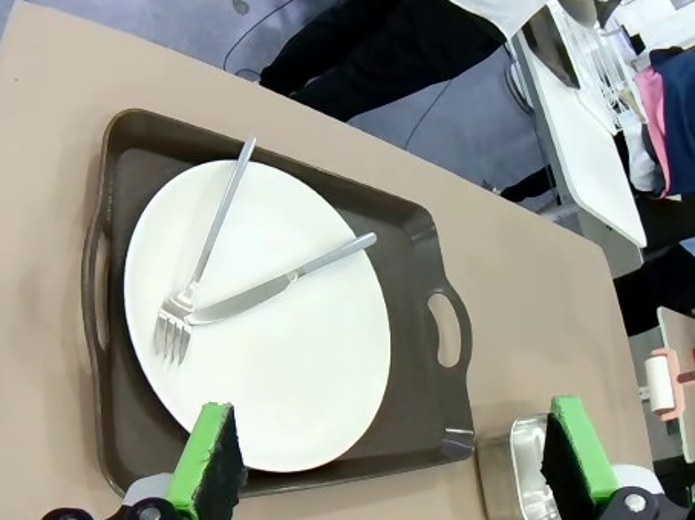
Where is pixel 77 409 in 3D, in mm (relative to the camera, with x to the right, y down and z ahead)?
(-177, 96, 324)

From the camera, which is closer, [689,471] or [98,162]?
[98,162]

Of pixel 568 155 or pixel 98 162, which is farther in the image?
pixel 568 155

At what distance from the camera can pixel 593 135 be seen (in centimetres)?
152.3

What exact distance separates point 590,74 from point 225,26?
125.9cm

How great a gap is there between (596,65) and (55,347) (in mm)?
1934

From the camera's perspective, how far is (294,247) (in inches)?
19.30

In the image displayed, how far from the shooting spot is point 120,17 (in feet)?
4.92

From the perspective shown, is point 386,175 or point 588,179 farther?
point 588,179

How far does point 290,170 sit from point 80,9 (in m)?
1.33

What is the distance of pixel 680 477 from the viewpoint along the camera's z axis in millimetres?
1683

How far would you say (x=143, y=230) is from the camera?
0.38 m

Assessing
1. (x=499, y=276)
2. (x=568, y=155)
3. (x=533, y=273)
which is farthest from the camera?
(x=568, y=155)

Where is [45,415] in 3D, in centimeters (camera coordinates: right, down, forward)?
(-19.2, 9.7, 30.7)

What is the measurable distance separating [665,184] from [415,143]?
1.13 m

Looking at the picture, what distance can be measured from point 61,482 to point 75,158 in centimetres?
23.1

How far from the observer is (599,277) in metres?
1.08

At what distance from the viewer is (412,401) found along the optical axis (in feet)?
1.79

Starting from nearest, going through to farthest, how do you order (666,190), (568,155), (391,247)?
(391,247) → (568,155) → (666,190)

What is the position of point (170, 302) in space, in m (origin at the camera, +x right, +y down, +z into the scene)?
(-0.127, 0.030, 0.385)

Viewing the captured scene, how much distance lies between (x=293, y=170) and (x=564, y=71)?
4.046 feet

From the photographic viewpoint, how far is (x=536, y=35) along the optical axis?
140.2cm

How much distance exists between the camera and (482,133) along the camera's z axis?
9.854 ft
